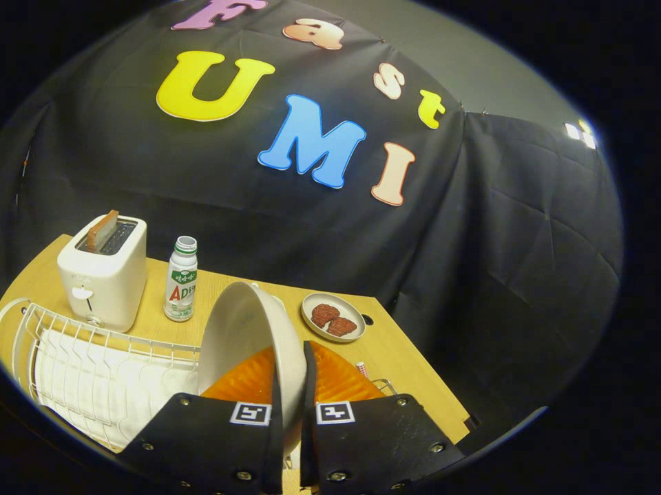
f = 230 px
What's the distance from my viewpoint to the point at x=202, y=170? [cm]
It's about 52.7 cm away.
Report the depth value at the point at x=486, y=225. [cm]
84.5 cm.
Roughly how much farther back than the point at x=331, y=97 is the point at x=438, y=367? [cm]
Around 28.0 cm deeper.
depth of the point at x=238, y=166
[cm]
Close to 57.3 cm.
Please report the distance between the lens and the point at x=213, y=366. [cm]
Depth: 18.9 cm.
